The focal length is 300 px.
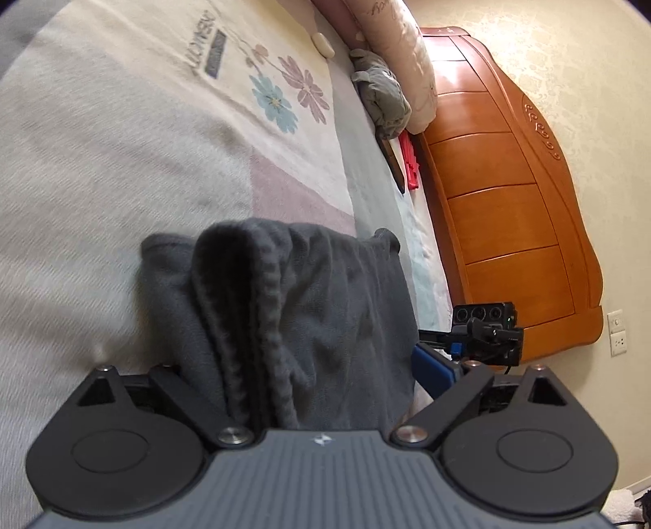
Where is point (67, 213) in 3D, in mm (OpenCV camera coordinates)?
(-98, -23, 84)

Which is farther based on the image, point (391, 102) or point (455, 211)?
point (455, 211)

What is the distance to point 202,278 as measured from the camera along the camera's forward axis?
0.325 feet

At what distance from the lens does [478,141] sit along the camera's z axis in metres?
1.026

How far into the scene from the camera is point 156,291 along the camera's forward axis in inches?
3.95

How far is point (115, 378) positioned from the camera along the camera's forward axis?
75mm

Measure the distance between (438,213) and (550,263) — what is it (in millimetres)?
459

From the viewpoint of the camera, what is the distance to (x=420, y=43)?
746 mm

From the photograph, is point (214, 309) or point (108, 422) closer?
point (108, 422)

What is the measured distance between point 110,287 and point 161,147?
0.078 meters

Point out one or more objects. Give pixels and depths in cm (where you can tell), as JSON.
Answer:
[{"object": "wooden headboard", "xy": [508, 195], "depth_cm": 94.9}, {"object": "dark grey knitted garment", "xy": [325, 309]}, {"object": "patterned bedspread", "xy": [101, 162], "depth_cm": 9.9}]

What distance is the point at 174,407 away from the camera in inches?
2.81

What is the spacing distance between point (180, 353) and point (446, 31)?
6.444ft

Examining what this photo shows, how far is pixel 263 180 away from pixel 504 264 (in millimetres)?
963

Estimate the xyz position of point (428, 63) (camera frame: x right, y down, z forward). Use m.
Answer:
(0.366, -0.729, 0.819)

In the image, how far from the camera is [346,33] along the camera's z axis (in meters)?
0.619

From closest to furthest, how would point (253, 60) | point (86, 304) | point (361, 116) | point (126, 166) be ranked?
point (86, 304)
point (126, 166)
point (253, 60)
point (361, 116)

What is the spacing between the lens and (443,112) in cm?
109.8
